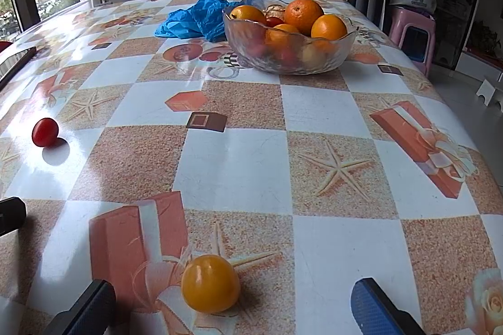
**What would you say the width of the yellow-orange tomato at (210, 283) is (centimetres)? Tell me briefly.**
2.2 cm

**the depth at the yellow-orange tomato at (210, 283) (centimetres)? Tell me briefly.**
The camera is 9.8 cm from the yellow-orange tomato at (210, 283).

